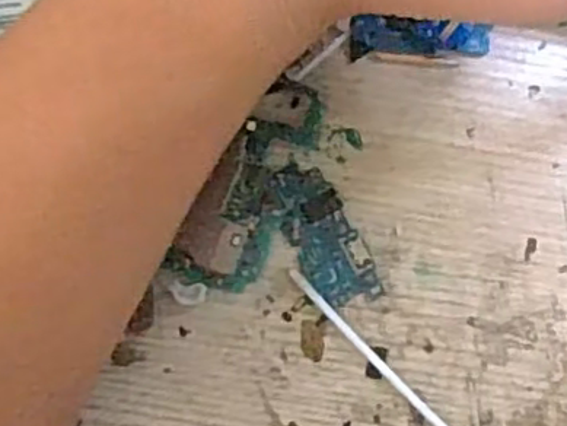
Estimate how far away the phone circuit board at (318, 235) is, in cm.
25.9
